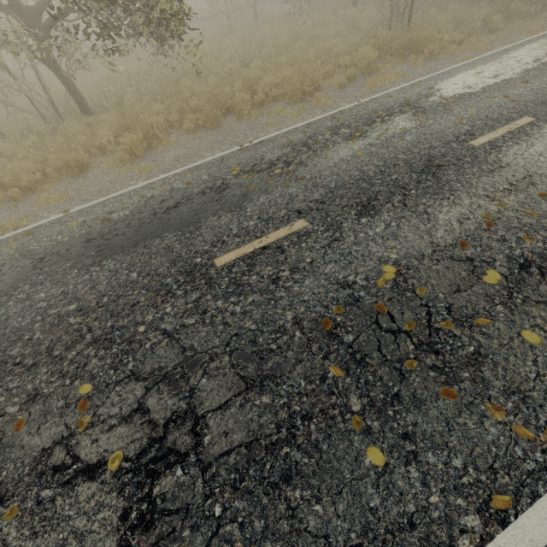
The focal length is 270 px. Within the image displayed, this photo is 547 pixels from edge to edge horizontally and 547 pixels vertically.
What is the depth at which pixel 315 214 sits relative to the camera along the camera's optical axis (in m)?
4.27

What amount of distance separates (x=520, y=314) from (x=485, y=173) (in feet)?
8.59

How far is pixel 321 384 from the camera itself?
103 inches

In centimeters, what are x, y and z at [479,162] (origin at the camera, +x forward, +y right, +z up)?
(450, 338, 182)

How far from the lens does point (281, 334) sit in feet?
9.84

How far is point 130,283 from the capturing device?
3898mm

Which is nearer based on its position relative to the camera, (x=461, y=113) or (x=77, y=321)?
(x=77, y=321)

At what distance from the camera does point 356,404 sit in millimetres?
2463

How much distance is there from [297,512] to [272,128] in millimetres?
7976

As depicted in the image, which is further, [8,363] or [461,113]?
[461,113]

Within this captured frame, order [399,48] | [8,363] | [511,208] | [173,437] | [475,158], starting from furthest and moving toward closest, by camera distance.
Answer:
[399,48], [475,158], [511,208], [8,363], [173,437]

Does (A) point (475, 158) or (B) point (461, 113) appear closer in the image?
(A) point (475, 158)

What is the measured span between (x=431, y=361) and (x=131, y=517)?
114 inches

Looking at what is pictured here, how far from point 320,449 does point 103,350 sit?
262 cm

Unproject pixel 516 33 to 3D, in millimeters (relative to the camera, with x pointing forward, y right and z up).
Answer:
(9766, 8682, 8560)

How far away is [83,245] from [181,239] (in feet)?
6.18

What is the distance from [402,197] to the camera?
4223mm

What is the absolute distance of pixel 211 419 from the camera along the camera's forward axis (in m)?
2.55

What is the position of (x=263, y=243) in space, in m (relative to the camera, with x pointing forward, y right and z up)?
(4.01, -0.14, 0.45)

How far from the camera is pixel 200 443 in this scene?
244 cm

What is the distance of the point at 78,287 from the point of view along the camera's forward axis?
13.2 ft

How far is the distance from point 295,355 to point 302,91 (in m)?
8.82

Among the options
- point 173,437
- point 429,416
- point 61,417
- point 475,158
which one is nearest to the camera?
point 429,416
